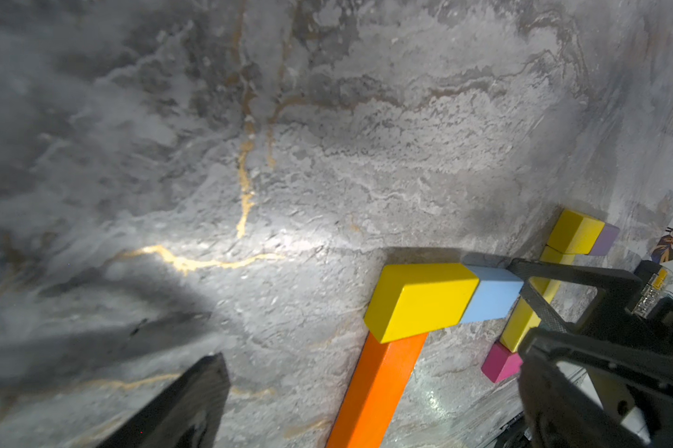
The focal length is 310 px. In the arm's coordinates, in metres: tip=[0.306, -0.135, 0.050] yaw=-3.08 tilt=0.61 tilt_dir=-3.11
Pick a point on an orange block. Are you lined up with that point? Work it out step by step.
Orange block: pixel (377, 397)
Spot straight below the gripper: (315, 295)
Gap right in the picture ≈ 0.024 m
Gap up in the picture ≈ -0.072 m
Picture right, in the arm's axes = (cos(yaw), sin(yaw)) = (cos(-3.08), sin(-3.08)) = (-0.998, -0.062)
Picture up, in the arm's axes = (-sin(yaw), cos(yaw)) = (0.062, -0.998)
Move = gap right × picture right + gap up × picture up = 0.024 × (-0.998, -0.062) + (-0.072) × (0.062, -0.998) = (-0.028, 0.070) m
New position = tip + move = (0.306, -0.135) + (-0.028, 0.070) = (0.278, -0.065) m
Length of the move = √((-0.028)² + 0.070²) = 0.075 m
Lined up (within 0.02 m)? 0.075 ≥ 0.02, so no
